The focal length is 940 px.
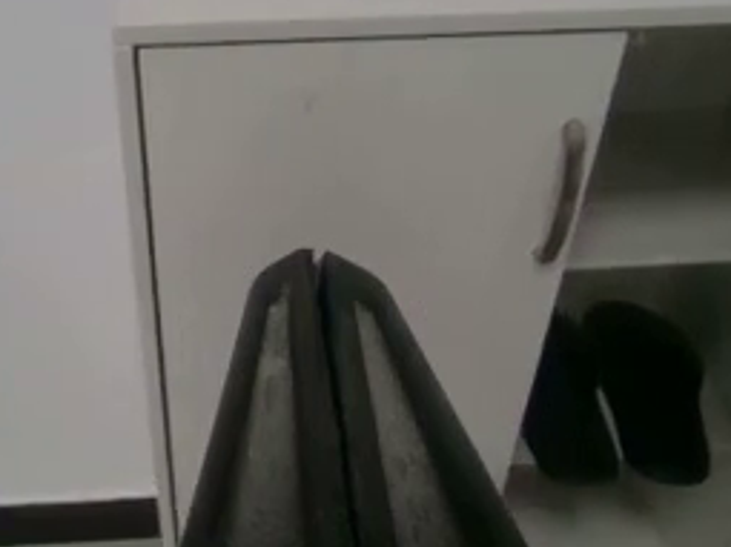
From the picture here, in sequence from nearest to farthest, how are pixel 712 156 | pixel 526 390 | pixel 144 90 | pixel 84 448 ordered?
pixel 144 90 < pixel 526 390 < pixel 712 156 < pixel 84 448

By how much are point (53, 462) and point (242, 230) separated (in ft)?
1.939

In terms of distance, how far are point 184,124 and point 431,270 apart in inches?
6.56

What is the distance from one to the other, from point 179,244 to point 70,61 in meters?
0.286

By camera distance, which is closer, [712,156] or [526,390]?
[526,390]

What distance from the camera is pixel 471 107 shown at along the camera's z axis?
47.2 cm

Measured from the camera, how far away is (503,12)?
0.446 metres

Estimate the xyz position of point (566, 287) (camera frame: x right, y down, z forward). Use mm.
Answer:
(180, 14, 901)

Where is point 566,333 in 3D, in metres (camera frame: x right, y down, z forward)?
(0.171, 0.054, 0.856)

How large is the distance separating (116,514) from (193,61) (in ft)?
2.382

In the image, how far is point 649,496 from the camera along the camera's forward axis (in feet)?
3.162

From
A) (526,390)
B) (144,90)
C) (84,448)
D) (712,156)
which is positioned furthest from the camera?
(84,448)

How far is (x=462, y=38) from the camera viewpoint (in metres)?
0.448

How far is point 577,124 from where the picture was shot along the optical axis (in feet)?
1.613

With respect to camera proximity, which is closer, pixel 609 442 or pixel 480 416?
pixel 480 416

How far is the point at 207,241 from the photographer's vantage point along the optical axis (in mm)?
483

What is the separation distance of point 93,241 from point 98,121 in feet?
0.397

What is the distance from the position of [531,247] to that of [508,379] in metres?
0.105

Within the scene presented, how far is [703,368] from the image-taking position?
0.834 m

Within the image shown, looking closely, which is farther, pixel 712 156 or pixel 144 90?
pixel 712 156

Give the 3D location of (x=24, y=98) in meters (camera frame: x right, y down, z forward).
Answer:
(-0.263, -0.135, 0.705)

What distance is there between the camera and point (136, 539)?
41.11 inches

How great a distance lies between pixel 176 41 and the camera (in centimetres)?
41.3
